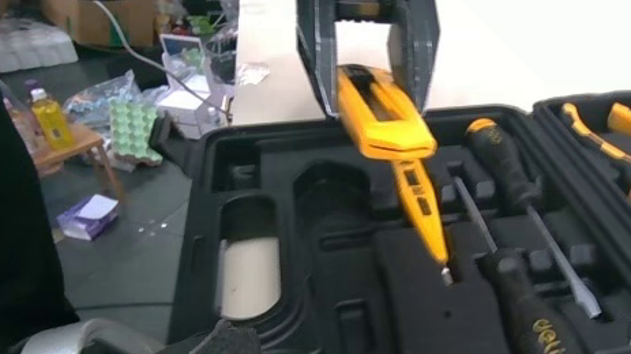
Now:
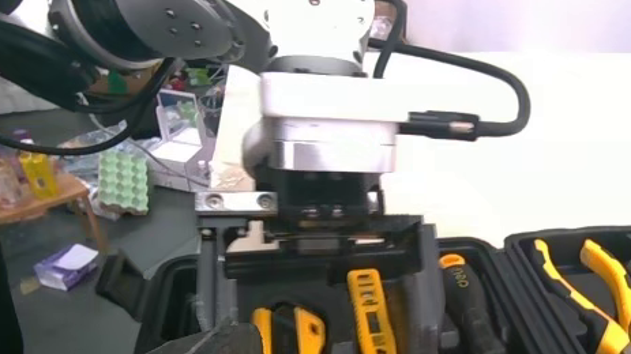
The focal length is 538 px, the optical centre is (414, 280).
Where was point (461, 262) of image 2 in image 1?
[492, 124]
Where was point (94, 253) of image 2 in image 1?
[114, 203]
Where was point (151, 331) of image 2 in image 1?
[202, 186]
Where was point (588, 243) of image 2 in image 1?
[616, 105]
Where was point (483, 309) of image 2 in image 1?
[516, 161]
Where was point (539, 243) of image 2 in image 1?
[567, 106]
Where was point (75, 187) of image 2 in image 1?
[90, 136]
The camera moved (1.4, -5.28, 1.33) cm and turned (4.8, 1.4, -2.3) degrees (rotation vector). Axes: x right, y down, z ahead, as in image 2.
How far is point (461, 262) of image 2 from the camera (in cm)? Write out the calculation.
Match in image 1: (492, 124)
Lens distortion: small
Without the rotation = (492, 124) rotated by (-4.8, -1.4, 2.3) degrees = (482, 175)
Shift in y = 175 − 262 = -87 px
Pixels from centre = 175 − 280 = -105 px
Depth = (focal length × move down − pixels from centre × move ahead) / shift = (538 × (-5.28) − (-105) × 1.33) / (-87) = (-2840.64 − (-139.65)) / (-87) = -2700.99 / (-87) = 31.0 cm
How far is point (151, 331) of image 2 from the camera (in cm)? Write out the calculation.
Match in image 1: (202, 186)
Lens distortion: small
Without the rotation = (202, 186) rotated by (-4.8, -1.4, 2.3) degrees = (192, 223)
Shift in y = 223 − 331 = -108 px
Pixels from centre = 223 − 280 = -57 px
Depth = (focal length × move down − pixels from centre × move ahead) / shift = (538 × (-5.28) − (-57) × 1.33) / (-108) = (-2840.64 − (-75.81)) / (-108) = -2764.83 / (-108) = 25.6 cm
